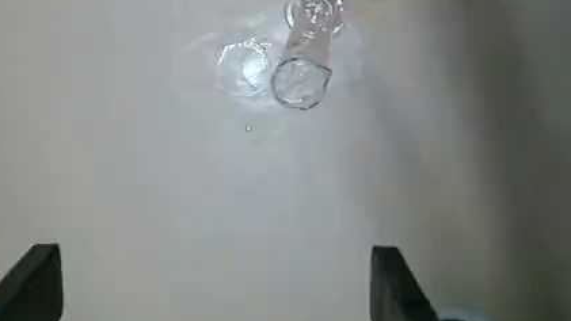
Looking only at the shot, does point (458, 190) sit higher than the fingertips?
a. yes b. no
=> a
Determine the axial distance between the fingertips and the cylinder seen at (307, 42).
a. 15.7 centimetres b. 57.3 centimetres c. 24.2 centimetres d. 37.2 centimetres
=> d
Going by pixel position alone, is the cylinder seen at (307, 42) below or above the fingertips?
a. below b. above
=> b
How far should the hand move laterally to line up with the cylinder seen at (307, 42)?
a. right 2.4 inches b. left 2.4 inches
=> a
